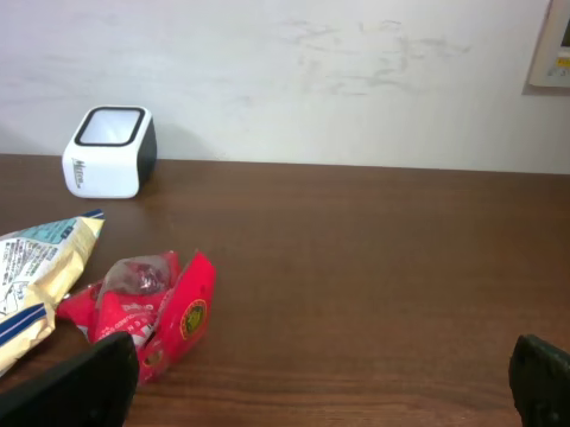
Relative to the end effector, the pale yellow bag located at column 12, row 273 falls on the left.
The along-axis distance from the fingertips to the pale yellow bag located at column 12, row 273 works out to 16 cm.
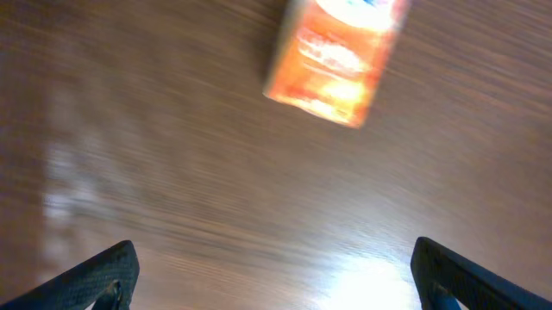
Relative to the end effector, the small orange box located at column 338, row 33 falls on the right.
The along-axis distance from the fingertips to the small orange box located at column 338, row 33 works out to 8 cm.
